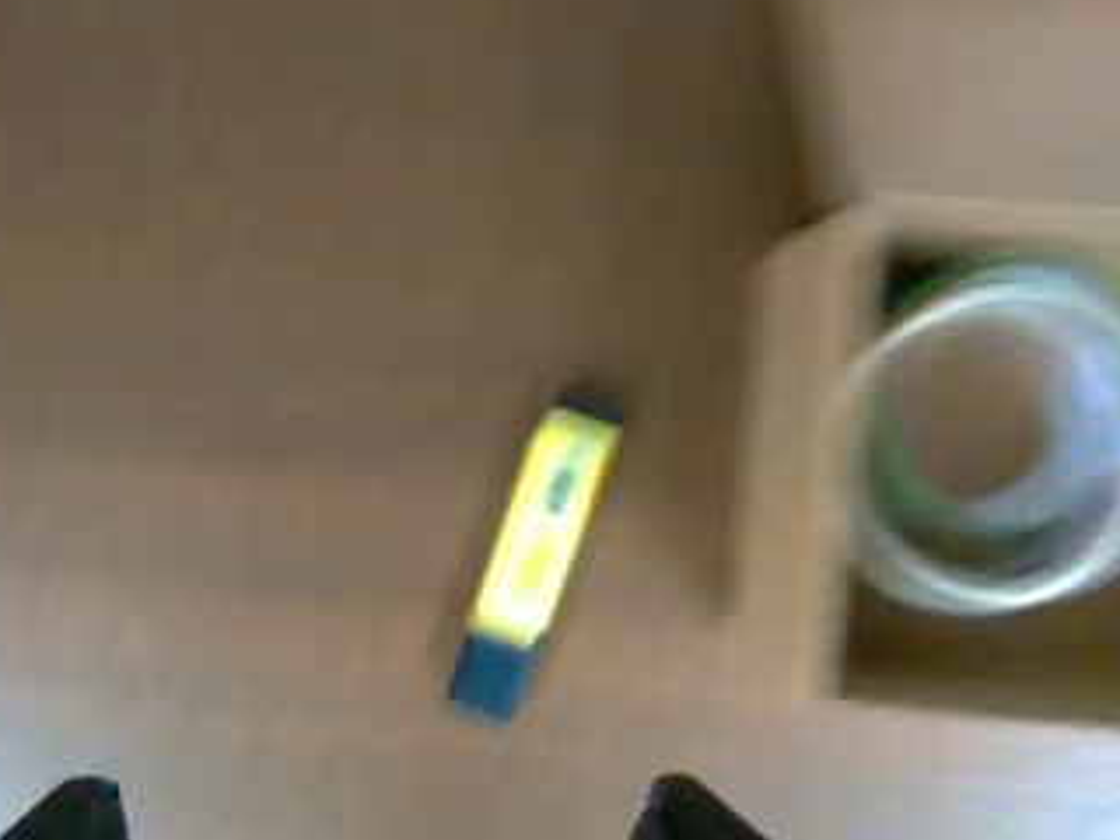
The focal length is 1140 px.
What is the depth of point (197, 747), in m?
0.42
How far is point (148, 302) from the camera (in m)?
0.41
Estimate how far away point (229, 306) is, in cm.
40.6
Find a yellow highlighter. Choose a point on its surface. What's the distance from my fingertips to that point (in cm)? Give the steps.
Where the fingertips would meet: pixel (392, 838), depth ≈ 9.5 cm
Yellow highlighter: pixel (582, 428), depth ≈ 38.4 cm
Ahead = object depth - fingertip depth = 38.4 - 9.5 = 28.9 cm
Right of the fingertips ≈ 6.1 cm
Down from the fingertips ≈ -3.6 cm
Straight-line distance = √(ahead² + right² + down²) = √(28.9² + 6.1² + (-3.6)²) = 29.8 cm
